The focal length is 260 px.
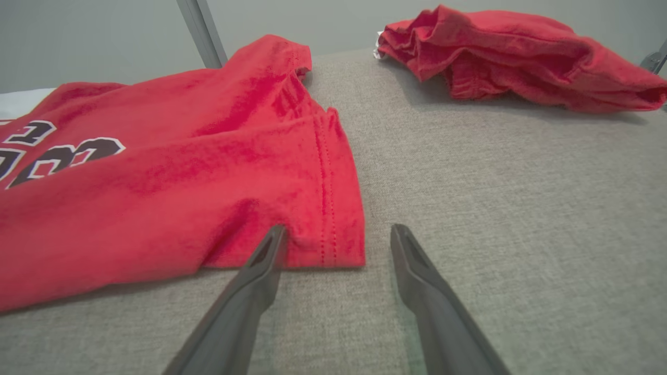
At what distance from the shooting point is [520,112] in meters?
0.167

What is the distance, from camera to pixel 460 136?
0.154 meters

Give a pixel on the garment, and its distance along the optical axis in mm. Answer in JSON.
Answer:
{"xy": [182, 182], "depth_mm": 126}

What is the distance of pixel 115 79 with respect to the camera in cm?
57.5

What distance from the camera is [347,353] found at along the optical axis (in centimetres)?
8.6

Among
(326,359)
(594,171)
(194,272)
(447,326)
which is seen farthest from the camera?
(594,171)

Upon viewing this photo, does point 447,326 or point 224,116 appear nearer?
point 447,326

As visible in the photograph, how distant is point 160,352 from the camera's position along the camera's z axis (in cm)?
9.0

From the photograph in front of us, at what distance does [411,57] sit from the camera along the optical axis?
198mm

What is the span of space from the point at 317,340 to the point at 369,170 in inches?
3.48

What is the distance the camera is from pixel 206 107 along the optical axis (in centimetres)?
19.0

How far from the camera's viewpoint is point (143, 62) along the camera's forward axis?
555mm

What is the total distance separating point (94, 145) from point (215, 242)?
0.140 metres

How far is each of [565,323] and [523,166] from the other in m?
0.082

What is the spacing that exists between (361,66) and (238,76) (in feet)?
0.382

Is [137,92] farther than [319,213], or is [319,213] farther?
[137,92]

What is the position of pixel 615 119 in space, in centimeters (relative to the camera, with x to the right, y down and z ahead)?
(18.8, -5.9, 15.9)

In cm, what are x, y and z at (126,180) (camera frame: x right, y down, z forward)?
(-10.1, -1.4, 12.5)
